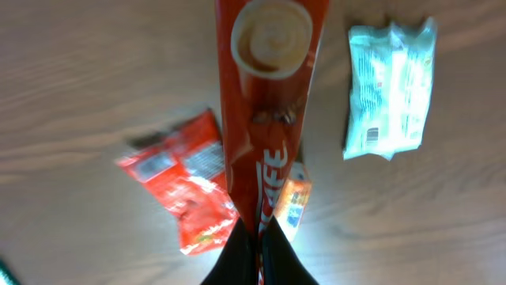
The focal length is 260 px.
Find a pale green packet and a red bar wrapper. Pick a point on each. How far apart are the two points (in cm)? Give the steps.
Pale green packet: at (392, 51), depth ≈ 23.8 cm
Red bar wrapper: at (176, 166), depth ≈ 26.6 cm
Offset across the image ≈ 23.7 cm
Depth offset = 26.6 - 23.8 = 2.8 cm
Total distance = sqrt(offset across the image^2 + depth offset^2) = sqrt(23.7^2 + 2.8^2) = 23.9 cm
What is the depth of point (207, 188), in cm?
27.4
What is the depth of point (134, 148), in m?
0.296
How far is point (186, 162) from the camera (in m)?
0.265
